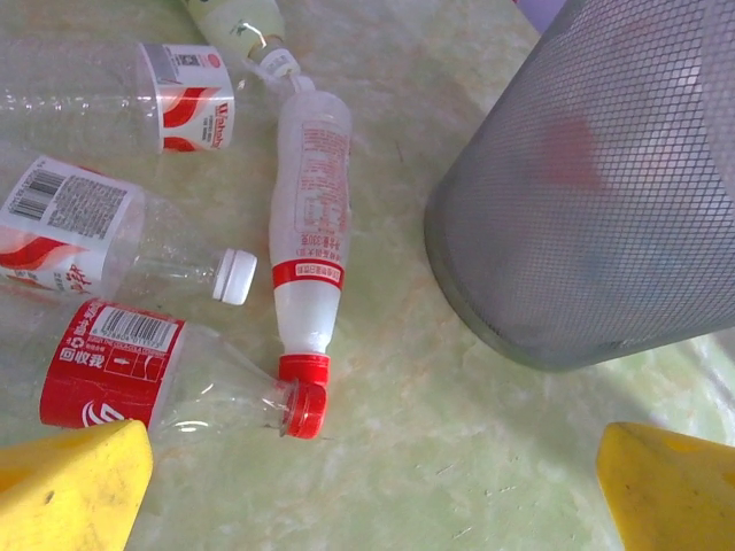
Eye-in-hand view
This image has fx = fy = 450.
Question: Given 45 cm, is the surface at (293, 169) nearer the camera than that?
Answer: yes

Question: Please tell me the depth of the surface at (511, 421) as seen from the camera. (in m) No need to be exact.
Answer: 0.33 m

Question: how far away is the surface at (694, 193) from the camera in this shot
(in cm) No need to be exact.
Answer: 20 cm

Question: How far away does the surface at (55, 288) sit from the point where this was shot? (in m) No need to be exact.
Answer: 0.23 m

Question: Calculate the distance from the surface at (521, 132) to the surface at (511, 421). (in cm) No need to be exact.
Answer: 21 cm

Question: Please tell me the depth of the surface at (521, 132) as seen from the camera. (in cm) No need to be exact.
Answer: 28 cm

